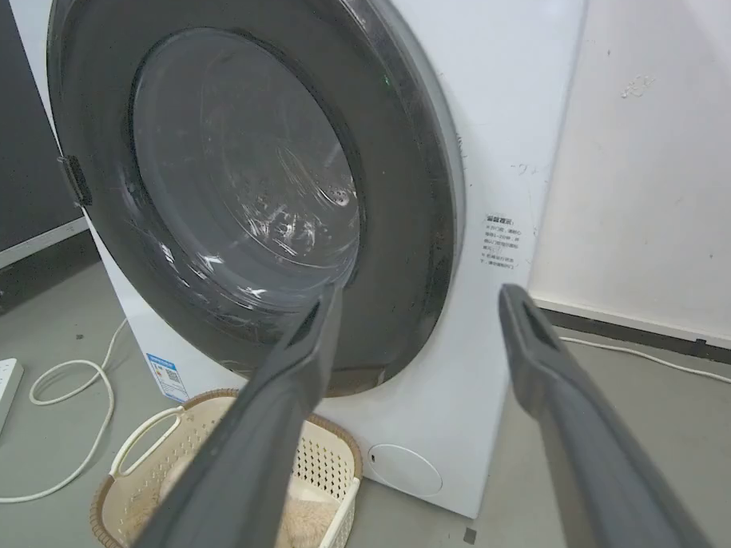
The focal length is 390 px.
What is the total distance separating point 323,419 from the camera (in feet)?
1.837

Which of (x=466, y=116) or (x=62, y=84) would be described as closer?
(x=466, y=116)

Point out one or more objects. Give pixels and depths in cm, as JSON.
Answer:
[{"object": "white washing machine", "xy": [508, 149], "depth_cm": 28.3}]

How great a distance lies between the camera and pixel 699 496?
559mm

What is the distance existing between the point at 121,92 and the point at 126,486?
1.554 feet

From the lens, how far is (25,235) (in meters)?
1.078

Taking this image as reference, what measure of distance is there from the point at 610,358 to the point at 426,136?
812 millimetres

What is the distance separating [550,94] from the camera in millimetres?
253

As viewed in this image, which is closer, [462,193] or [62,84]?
[462,193]

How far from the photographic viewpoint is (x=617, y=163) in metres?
0.704

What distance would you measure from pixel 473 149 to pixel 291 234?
0.879 feet

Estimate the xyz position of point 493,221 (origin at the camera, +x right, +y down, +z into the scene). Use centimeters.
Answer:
(10.5, -4.4, 31.5)

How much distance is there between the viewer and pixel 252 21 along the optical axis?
11.99 inches

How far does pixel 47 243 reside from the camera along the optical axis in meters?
1.127

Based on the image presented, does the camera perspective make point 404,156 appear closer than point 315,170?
Yes

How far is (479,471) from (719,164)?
67.8cm

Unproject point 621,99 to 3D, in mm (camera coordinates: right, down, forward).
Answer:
(461, -316, 653)

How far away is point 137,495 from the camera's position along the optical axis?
0.537 metres
